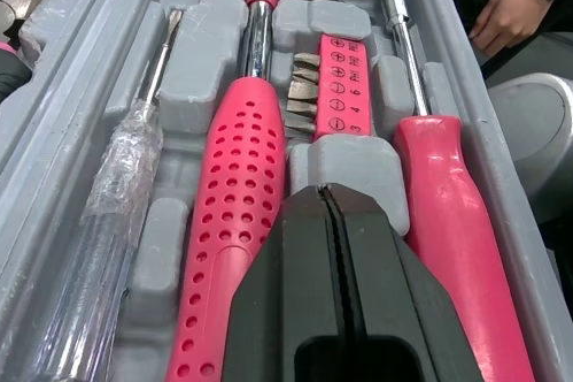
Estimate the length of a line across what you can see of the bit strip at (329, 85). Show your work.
True span: about 2.4 cm
Edges: (289, 88), (368, 83)
Apparent span = sqrt((368 - 289)^2 + (88 - 83)^2) = 79 px
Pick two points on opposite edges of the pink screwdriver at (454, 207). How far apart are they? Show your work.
True span: about 1.8 cm
Edges: (410, 220), (482, 200)
Apparent span = sqrt((482 - 410)^2 + (220 - 200)^2) = 75 px
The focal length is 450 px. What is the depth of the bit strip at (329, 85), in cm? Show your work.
Depth = focal length * true span / apparent span = 450 * 2.4 / 79 = 13.7 cm
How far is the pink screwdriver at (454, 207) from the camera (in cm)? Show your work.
Depth = focal length * true span / apparent span = 450 * 1.8 / 75 = 10.8 cm
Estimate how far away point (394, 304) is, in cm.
6.0
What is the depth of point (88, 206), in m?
0.099
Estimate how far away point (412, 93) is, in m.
0.141
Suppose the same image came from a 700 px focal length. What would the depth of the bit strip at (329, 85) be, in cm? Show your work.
Depth = focal length * true span / apparent span = 700 * 2.4 / 79 = 21.3 cm
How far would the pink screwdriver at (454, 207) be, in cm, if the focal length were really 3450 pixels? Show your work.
Depth = focal length * true span / apparent span = 3450 * 1.8 / 75 = 82.8 cm
